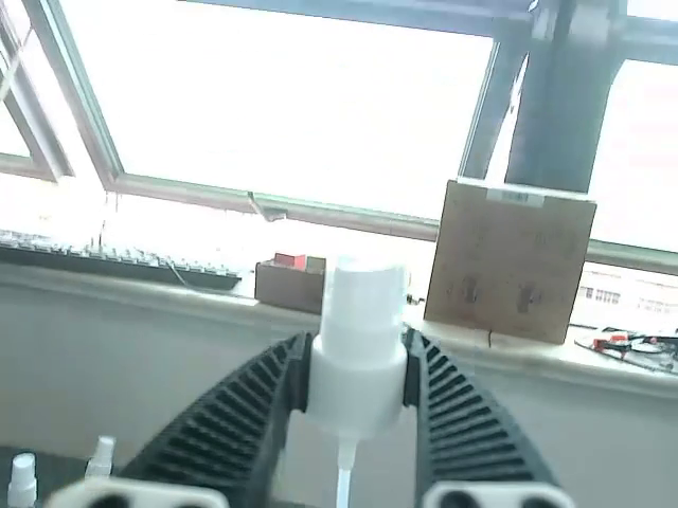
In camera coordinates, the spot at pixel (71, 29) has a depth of 36.2 in.
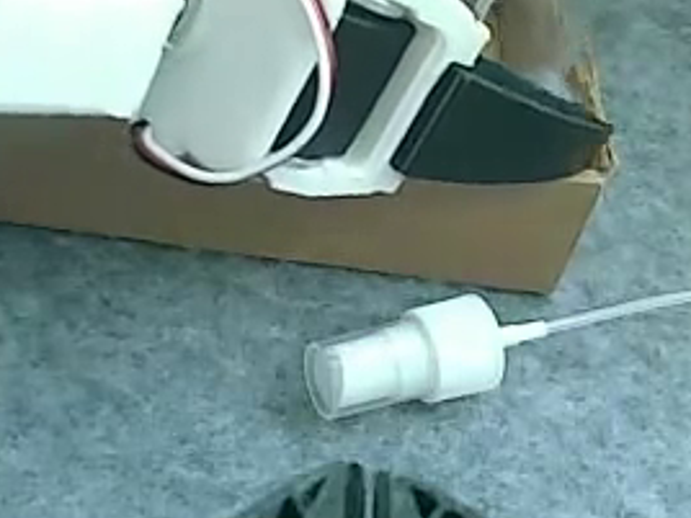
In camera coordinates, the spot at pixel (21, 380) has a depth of 10.0 in.
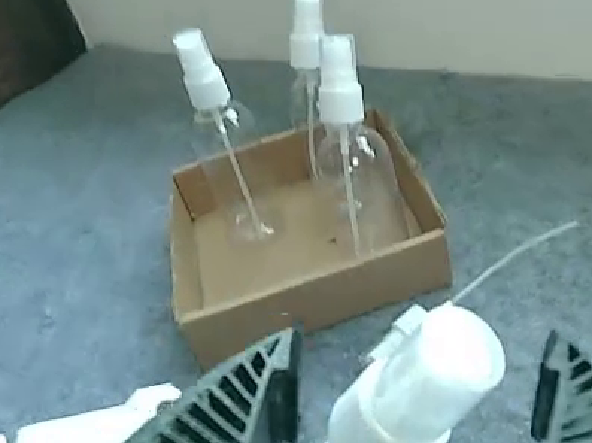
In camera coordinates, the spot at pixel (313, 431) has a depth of 13.3 in.
